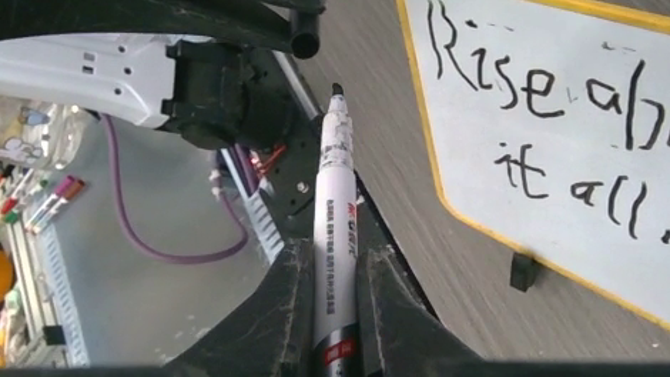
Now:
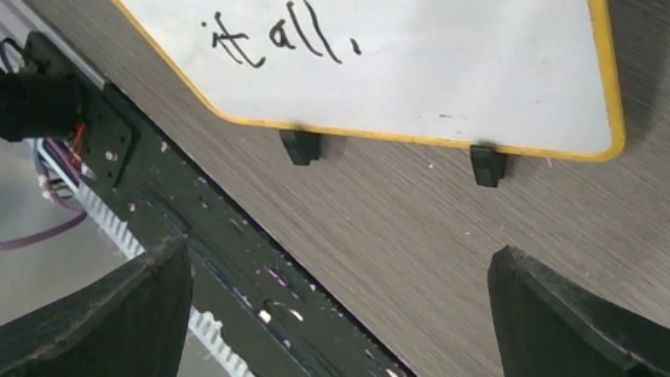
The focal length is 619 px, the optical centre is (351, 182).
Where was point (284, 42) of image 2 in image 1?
[584, 196]
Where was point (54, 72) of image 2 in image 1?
[271, 85]
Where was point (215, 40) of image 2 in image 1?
[503, 160]
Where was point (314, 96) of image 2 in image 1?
[574, 243]
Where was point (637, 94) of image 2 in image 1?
out of view
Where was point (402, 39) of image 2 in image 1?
out of view
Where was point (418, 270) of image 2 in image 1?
out of view
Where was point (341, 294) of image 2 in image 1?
out of view
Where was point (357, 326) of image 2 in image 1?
out of view
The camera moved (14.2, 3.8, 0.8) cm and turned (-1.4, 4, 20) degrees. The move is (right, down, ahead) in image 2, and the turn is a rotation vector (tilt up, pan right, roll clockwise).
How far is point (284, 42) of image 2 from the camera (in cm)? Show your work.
In image 1: (584, 196)
Lens distortion: small
With the camera's turn undone = (584, 196) rotated by (1.4, -4, -20) degrees = (525, 110)
Shift in x = 525 - 284 = 241 px
Pixels from centre = 525 - 351 = 174 px
Depth = (focal length · move right - pixels from centre · move ahead) / shift = (619 · 14.2 - 174 · 0.8) / 241 = (8789.8 - 139.2) / 241 = 8650.6 / 241 = 35.9 cm
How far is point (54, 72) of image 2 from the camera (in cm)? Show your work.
In image 1: (271, 85)
Lens distortion: small
With the camera's turn undone = (271, 85) rotated by (1.4, -4, -20) degrees = (195, 110)
Shift in x = 195 - 54 = 141 px
Pixels from centre = 195 - 351 = -156 px
Depth = (focal length · move right - pixels from centre · move ahead) / shift = (619 · 14.2 - (-156) · 0.8) / 141 = (8789.8 - (-124.8)) / 141 = 8914.6 / 141 = 63.2 cm
